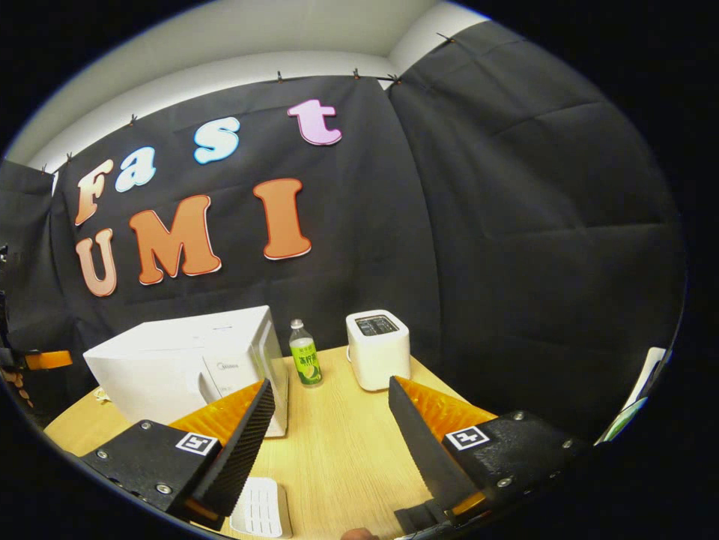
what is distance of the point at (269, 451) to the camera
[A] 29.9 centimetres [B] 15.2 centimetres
[A] 29.9 centimetres

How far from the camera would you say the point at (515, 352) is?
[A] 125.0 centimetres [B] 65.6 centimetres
[B] 65.6 centimetres

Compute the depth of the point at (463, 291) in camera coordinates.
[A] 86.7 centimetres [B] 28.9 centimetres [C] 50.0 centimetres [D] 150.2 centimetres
[A] 86.7 centimetres

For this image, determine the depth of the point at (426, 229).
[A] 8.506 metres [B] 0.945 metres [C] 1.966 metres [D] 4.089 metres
[B] 0.945 metres

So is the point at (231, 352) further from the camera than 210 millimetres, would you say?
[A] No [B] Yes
[B] Yes

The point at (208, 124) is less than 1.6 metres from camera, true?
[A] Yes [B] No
[A] Yes

